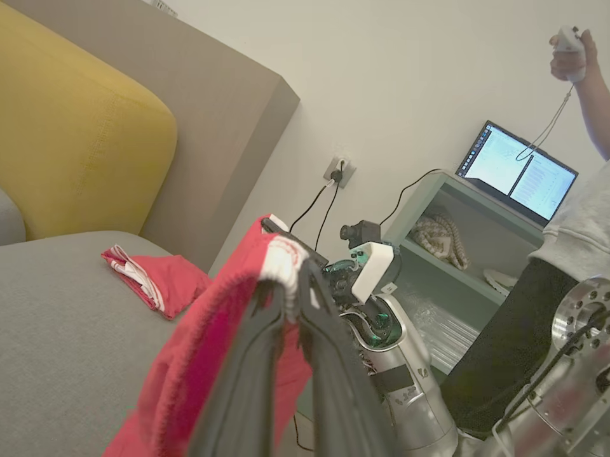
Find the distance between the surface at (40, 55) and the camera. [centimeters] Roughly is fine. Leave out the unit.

71

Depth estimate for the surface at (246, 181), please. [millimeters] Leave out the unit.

1066

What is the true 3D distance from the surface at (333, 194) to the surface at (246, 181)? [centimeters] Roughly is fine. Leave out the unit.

32

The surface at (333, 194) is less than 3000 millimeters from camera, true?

yes

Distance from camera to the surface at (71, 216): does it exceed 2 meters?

no

